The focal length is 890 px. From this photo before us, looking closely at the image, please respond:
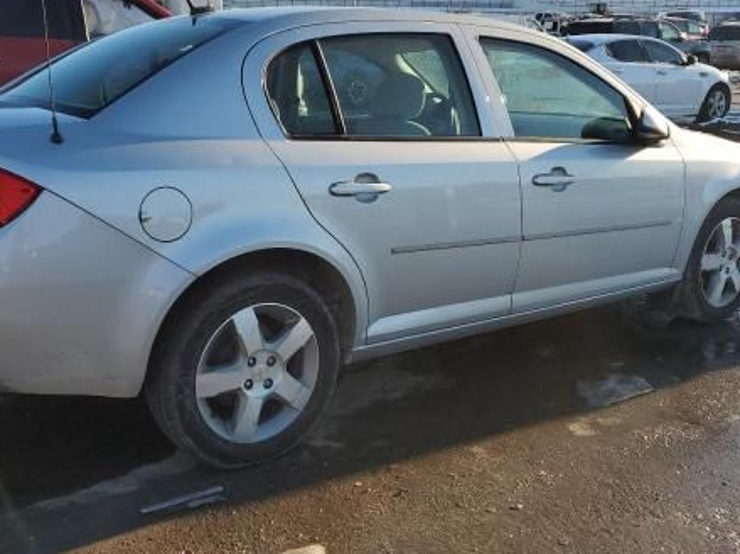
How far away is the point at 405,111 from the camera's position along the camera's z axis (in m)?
3.63

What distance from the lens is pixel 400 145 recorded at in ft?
11.3

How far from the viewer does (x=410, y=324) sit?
11.8 ft

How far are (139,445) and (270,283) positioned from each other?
0.88 meters

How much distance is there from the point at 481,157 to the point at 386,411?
1152 millimetres

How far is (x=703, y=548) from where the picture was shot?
9.66 ft

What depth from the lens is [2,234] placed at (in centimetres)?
263

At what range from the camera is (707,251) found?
16.1 ft

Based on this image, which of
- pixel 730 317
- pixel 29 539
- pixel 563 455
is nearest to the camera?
pixel 29 539

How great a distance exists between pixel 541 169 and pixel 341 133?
99 cm

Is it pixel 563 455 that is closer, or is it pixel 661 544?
pixel 661 544

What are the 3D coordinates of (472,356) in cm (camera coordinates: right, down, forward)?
(52, 40, 455)

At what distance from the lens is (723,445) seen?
369 centimetres

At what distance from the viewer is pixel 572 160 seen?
3.99 meters

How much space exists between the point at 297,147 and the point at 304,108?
7.7 inches

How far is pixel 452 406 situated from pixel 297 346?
3.19ft

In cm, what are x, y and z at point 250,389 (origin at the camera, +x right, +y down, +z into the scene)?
(-43, 41, 320)

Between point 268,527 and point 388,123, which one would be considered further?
point 388,123

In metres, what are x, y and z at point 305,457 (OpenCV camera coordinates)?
(-0.25, 0.69, 3.41)

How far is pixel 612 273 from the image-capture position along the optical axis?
171 inches

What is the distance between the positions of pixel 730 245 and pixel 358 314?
2.61 meters

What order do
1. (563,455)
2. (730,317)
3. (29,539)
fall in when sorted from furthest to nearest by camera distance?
(730,317) → (563,455) → (29,539)

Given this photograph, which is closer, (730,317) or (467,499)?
(467,499)
